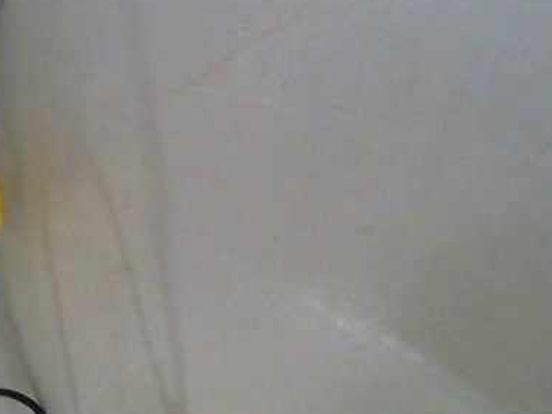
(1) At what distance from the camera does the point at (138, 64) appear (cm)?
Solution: 14.1 centimetres
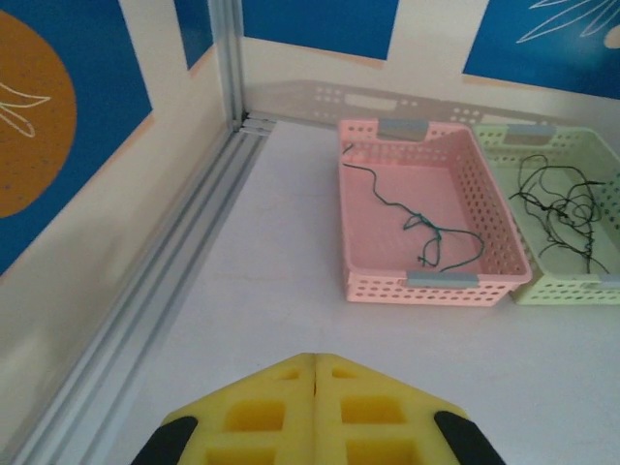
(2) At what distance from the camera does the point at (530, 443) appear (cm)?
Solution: 38.5 centimetres
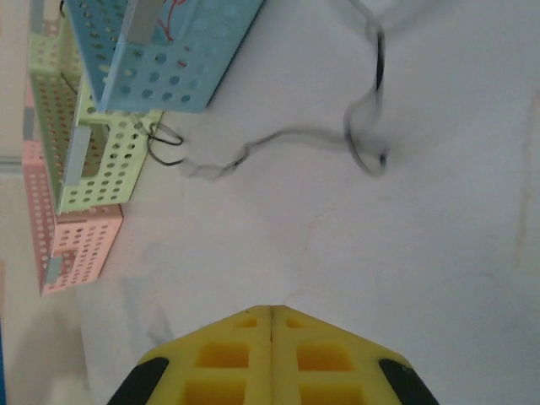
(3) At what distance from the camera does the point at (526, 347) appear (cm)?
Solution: 12.2 centimetres
